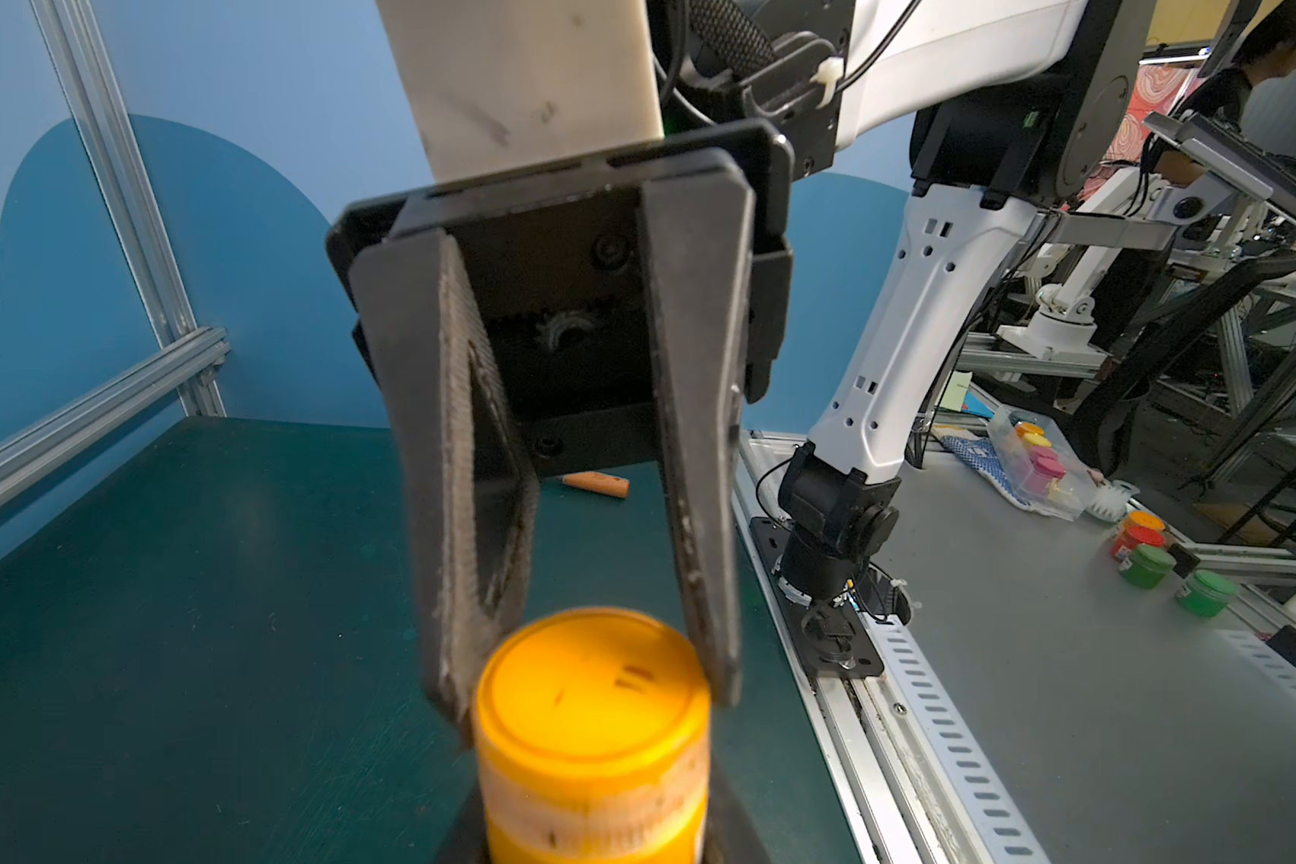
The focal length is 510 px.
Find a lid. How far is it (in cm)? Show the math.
Position in the image: (595, 689)
Edges: (581, 610), (600, 792)
Apparent size = √((600 - 581)² + (792 - 610)²) = 183 px
Real size ≈ 2.5 cm
Distance from the camera = focal length · real size / apparent size = 510 · 2.5 / 183 = 7.0 cm
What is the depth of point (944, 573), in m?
0.559
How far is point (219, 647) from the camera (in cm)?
40.4
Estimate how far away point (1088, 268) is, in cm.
100.4
